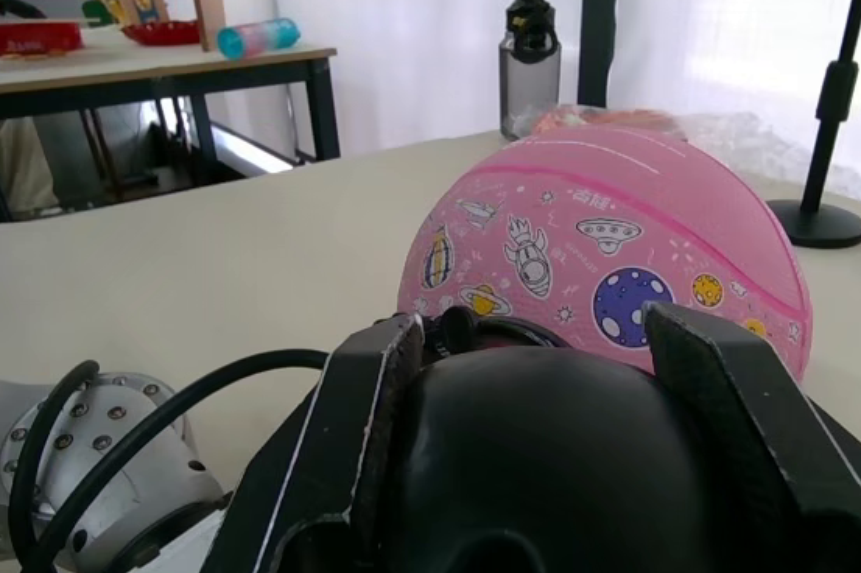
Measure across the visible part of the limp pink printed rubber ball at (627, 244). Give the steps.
Real span ≈ 14.7 cm
Endpoints: (441, 200), (805, 288)
Span in pixels = √((805 - 441)² + (288 - 200)²) = 374 px
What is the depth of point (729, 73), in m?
0.849
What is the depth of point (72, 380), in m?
0.214
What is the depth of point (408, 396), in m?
0.076
